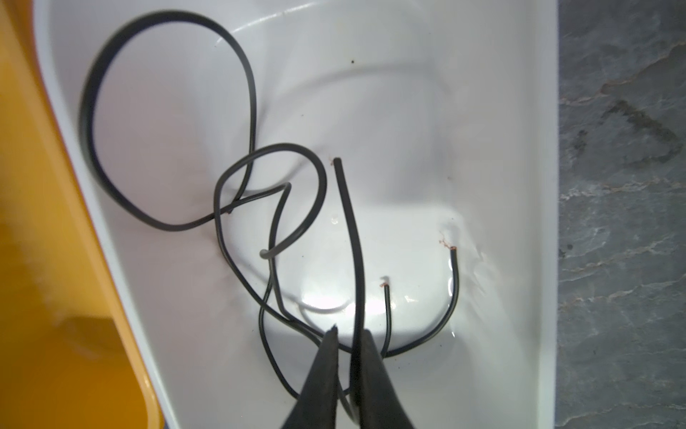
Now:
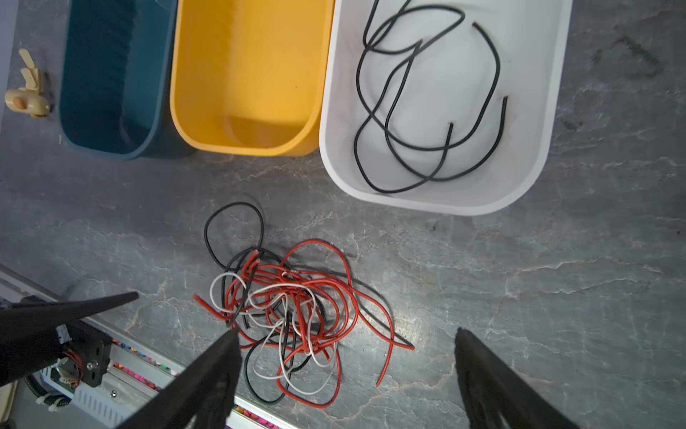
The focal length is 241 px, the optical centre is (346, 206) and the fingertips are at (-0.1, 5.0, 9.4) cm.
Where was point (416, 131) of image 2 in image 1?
[334, 291]
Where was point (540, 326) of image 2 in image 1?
out of view
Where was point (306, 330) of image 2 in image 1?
out of view
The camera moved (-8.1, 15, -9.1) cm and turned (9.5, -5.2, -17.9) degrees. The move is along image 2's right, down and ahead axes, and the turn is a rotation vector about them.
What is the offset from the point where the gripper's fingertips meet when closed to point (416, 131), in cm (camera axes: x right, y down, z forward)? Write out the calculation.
Match in image 1: (334, 291)
Lens distortion: small
Without the rotation = (334, 291) rotated by (-9.5, 5.2, 17.9) degrees = (322, 333)
Shift in y = 333 - 131 = 202 px
Pixels from centre = 333 - 206 = 127 px
Depth = (focal length × move down - pixels from centre × move ahead) / shift = (241 × 15 - 127 × (-9.1)) / 202 = (3615 - (-1155.7)) / 202 = 4770.7 / 202 = 23.6 cm
Right of the camera ≈ 6.9 cm
Down from the camera ≈ -6.9 cm
From the fingertips = (right, down, depth) - fingertips = (6.9, -6.9, 23.6) - (-0.1, 5.0, 9.4) = (7.0, -11.9, 14.2) cm
Would the fingertips close on that exact spot? no
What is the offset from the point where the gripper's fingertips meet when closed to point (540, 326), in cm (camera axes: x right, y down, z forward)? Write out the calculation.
Match in image 1: out of view, so can't triangulate
Depth ≈ 21.5 cm
Right of the camera ≈ 17.3 cm
Down from the camera ≈ 10.1 cm
From the fingertips = (right, down, depth) - fingertips = (17.3, 10.1, 21.5) - (-0.1, 5.0, 9.4) = (17.4, 5.1, 12.1) cm
Would the fingertips close on that exact spot? no
